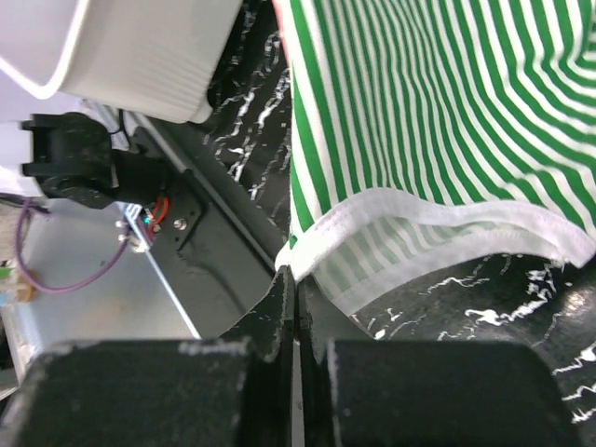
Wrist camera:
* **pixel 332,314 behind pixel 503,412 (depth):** 6.4 cm
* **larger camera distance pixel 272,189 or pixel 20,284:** Pixel 20,284
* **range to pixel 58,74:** 29.4 cm
